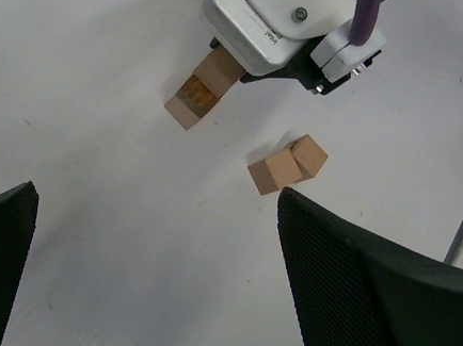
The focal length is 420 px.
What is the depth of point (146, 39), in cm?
38.6
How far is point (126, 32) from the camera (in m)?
0.380
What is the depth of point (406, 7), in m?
0.545
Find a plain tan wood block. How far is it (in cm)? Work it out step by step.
Pixel: (308, 154)
Edges: (303, 136), (314, 176)
Size in the image = √((314 − 303)² + (176 − 136)²) = 41 px
Real size ≈ 3.8 cm
Depth = focal length × real size / size in the image = 420 × 3.8 / 41 = 38.9 cm
